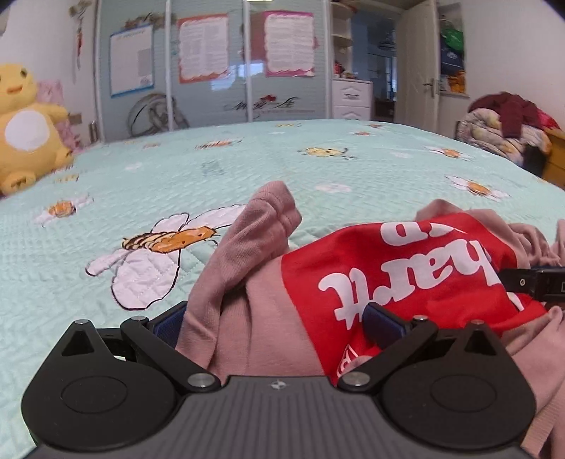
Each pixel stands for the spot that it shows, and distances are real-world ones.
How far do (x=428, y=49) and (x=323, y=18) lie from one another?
1123 mm

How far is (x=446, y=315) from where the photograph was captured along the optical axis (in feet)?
0.39

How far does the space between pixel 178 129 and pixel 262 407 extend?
7.626 feet

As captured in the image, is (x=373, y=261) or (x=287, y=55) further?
(x=287, y=55)

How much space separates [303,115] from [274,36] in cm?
76.6

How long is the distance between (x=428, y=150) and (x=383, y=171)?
38.3 cm

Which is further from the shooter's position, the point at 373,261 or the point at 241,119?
the point at 241,119

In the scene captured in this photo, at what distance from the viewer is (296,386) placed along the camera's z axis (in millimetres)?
59

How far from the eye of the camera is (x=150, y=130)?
1.93 metres

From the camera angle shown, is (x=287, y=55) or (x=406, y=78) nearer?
(x=287, y=55)

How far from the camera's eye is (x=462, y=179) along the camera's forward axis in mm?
440

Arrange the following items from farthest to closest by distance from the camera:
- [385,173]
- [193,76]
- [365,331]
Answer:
1. [193,76]
2. [385,173]
3. [365,331]

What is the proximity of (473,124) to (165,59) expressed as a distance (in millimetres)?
2342

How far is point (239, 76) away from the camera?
1.85 metres

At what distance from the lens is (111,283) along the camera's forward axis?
0.19 m

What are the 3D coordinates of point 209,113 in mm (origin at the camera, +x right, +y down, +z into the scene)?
(-579, -1058, 1966)

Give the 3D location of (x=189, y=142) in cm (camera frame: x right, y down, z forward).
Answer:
(-30.6, -33.3, 81.9)

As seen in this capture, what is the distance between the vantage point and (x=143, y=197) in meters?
0.37

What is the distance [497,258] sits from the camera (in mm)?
155

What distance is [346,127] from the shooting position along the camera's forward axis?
1.01 metres

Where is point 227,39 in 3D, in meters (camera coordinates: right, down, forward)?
(-0.423, -1.643, 1.665)

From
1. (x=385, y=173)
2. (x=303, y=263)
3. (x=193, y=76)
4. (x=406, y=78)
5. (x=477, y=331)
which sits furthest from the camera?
(x=406, y=78)

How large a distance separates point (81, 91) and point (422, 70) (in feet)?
10.50
